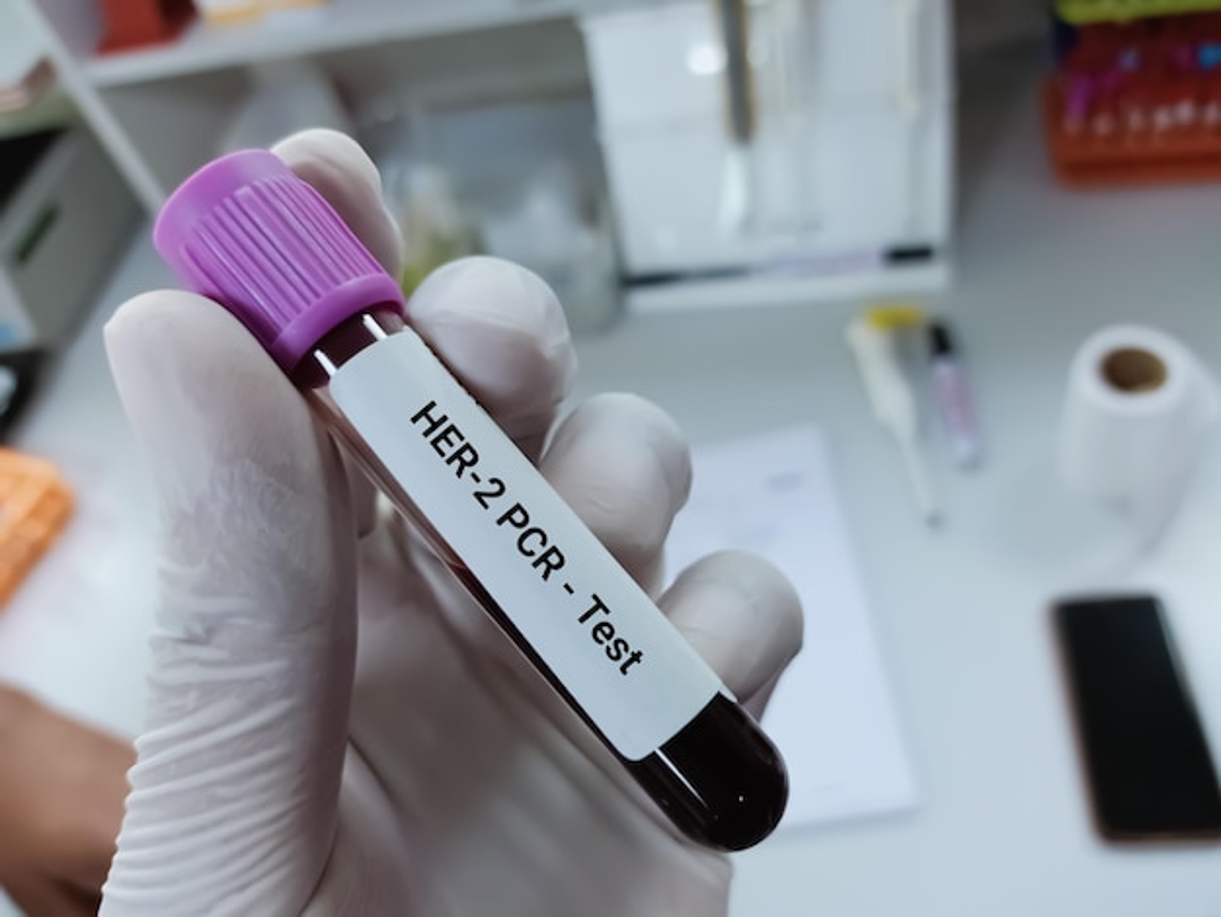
**Question:** Estimate how far from the lens the blood collection tube near x=471, y=490 is. (in cm)
**Answer:** 15.6 cm

**Question:** how far between the purple tube cap near x=270, y=252 and the blood collection tube near x=471, y=490
(in cm)
**Answer:** 2.8 cm

**Question:** camera to pixel x=186, y=611 distance pls
(in cm)
**Answer:** 16.4 cm

**Question:** How far back from the lens is the white label on tube near x=525, y=549, in cm?
**Answer:** 15.6 cm

**Question:** Is it more than 10 cm from the camera to the purple tube cap?
**Answer:** Yes

**Question:** Under 20 cm from the camera, pixel x=233, y=666?
**Answer:** Yes

**Question:** What depth would a depth sensor at the camera report for pixel x=250, y=233, in cm?
**Answer:** 15.8 cm

**Question:** Calculate the distance from pixel x=593, y=570 to the white label on tube near x=525, y=549. (in cm)
**Answer:** 0.7 cm

